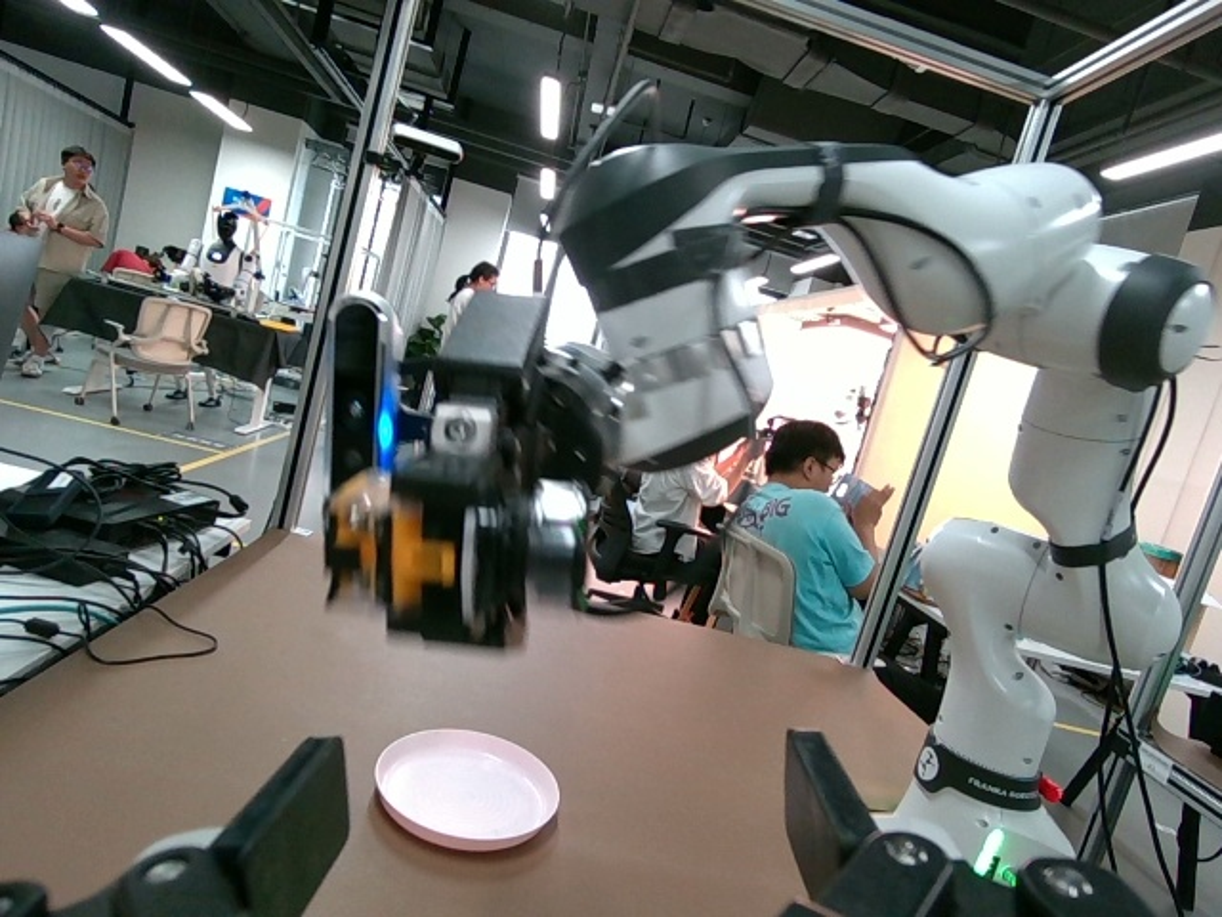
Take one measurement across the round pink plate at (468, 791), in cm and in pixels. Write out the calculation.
Actual span: about 17.8 cm
Edge pixels: (379, 790), (558, 790)
Apparent span = 558 - 379 = 179 px
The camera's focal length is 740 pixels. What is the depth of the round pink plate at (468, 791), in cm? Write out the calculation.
Depth = focal length * actual span / apparent span = 740 * 17.8 / 179 = 73.6 cm
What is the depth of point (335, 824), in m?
0.144
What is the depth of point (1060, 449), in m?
0.647
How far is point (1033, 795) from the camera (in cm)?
80.6
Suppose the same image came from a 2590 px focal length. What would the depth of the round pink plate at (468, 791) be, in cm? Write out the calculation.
Depth = focal length * actual span / apparent span = 2590 * 17.8 / 179 = 257.6 cm
